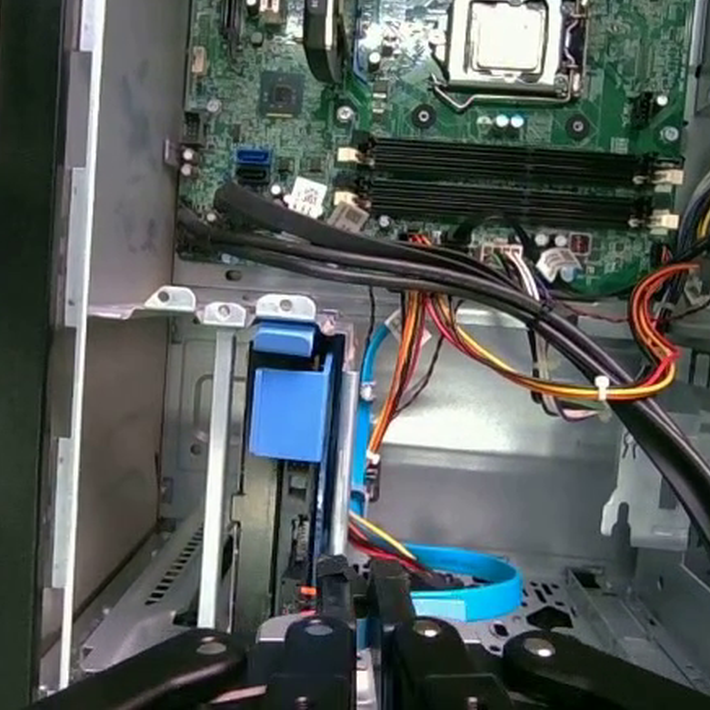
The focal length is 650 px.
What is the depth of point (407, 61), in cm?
31.9
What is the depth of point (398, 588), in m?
0.134
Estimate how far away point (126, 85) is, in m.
0.258
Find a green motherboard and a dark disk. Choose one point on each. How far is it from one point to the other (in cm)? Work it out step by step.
Green motherboard: pixel (258, 98), depth: about 32.4 cm
Dark disk: pixel (424, 116), depth: about 31.8 cm
Offset across the image: about 8.4 cm
Depth offset = 32.4 - 31.8 = 0.6 cm
Straight-line distance = sqrt(offset across the image^2 + depth offset^2) = sqrt(8.4^2 + 0.6^2) = 8.4 cm
